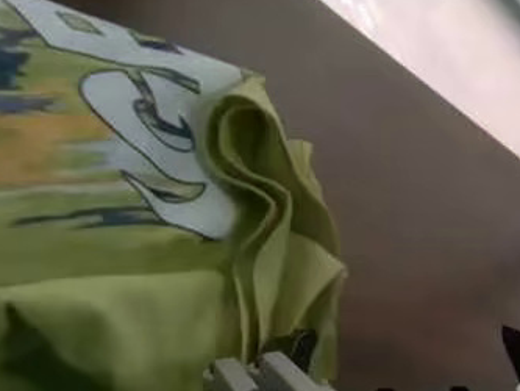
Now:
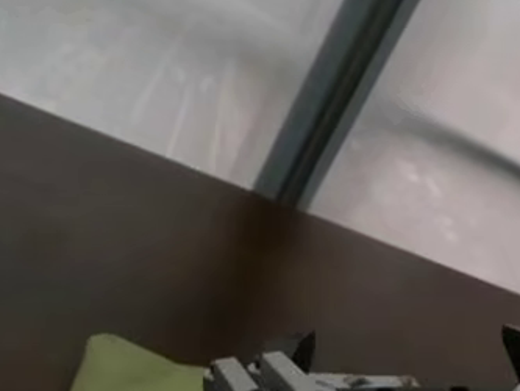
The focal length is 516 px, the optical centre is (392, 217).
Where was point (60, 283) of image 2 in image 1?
out of view
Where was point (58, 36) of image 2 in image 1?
out of view
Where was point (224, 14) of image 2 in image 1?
out of view
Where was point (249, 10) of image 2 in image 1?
out of view
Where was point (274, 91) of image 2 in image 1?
out of view
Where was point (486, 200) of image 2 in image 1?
out of view
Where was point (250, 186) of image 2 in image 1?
out of view
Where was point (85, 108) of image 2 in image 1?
out of view
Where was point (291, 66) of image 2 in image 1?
out of view
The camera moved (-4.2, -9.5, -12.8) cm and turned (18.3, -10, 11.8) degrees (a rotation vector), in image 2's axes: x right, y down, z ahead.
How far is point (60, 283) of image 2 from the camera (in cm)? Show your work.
In image 1: out of view, so can't triangulate
Depth by eye ≈ 37.9 cm
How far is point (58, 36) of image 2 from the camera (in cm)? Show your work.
In image 1: out of view, so can't triangulate
Depth by eye ≈ 65.6 cm
